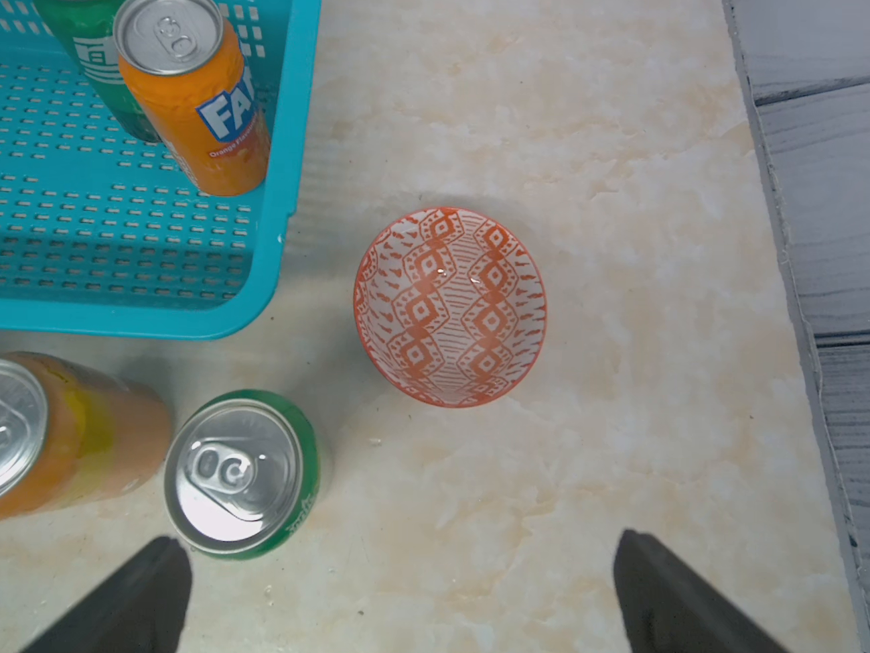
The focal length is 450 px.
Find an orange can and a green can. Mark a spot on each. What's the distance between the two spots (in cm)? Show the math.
Orange can: at (183, 66), depth ≈ 22.5 cm
Green can: at (246, 460), depth ≈ 18.1 cm
Gap across the image ≈ 17.4 cm
Depth gap = 22.5 − 18.1 = 4.4 cm
Distance = √(gap across the image² + depth gap²) = √(17.4² + 4.4²) = 17.9 cm
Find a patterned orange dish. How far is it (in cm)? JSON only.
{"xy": [451, 301], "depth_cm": 31.1}
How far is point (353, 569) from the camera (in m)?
0.271
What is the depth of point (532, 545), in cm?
28.3
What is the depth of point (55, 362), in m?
0.199
